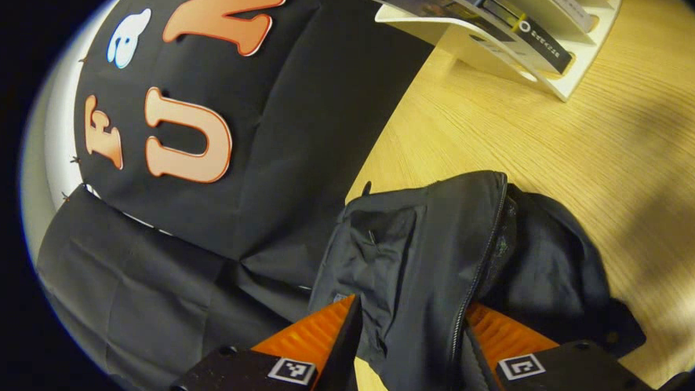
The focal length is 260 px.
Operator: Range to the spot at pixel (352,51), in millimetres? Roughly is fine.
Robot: 489 mm
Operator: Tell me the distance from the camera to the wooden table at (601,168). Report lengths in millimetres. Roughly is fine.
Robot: 118 mm
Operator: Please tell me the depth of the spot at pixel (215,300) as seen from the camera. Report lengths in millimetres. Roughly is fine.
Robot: 769 mm
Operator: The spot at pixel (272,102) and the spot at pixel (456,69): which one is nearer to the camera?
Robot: the spot at pixel (456,69)
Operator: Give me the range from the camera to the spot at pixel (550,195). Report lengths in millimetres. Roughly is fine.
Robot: 164 mm
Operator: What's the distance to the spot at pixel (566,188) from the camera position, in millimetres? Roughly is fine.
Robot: 149 mm
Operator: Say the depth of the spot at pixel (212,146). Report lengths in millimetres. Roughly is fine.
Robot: 603 mm
